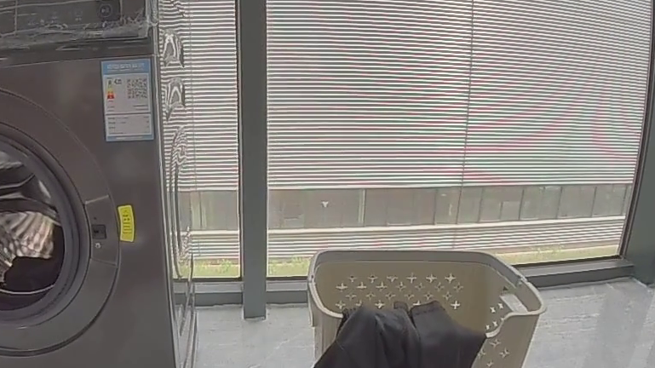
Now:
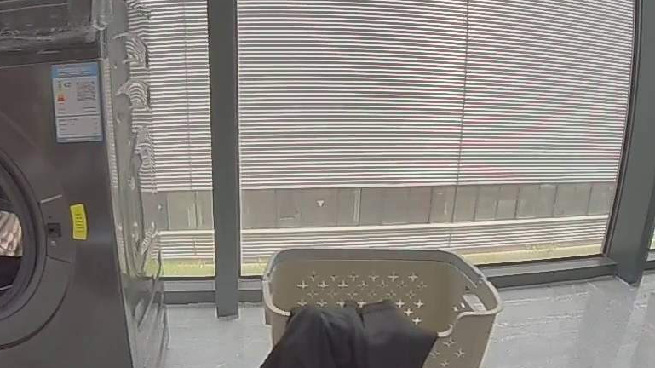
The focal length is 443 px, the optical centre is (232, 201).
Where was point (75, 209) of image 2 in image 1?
[123, 209]
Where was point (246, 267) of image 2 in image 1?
[272, 268]
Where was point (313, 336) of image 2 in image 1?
[368, 337]
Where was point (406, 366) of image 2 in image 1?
[457, 367]
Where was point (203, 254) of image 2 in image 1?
[229, 254]
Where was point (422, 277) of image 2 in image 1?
[459, 278]
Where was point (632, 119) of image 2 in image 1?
[649, 122]
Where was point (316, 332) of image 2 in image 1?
[371, 334]
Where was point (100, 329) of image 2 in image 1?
[143, 333]
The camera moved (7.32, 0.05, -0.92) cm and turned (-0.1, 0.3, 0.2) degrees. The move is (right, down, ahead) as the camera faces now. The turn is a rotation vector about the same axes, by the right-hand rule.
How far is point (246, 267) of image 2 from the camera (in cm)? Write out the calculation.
Match in image 1: (272, 268)
Lens distortion: small
Corrected for the turn = (272, 268) rotated by (0.1, -0.3, -0.2) degrees = (270, 267)
Shift in x = 270 - 246 = 24 px
Pixels from centre = 270 - 232 = 38 px
Depth = (focal length · move right - pixels from centre · move ahead) / shift = (443 · 7.32 - 38 · (-0.92)) / 24 = (3242.76 - (-34.96)) / 24 = 3277.72 / 24 = 136.6 cm
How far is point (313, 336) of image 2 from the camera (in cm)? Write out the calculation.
Match in image 1: (368, 337)
Lens distortion: too large to triangulate
Depth ≈ 59.4 cm
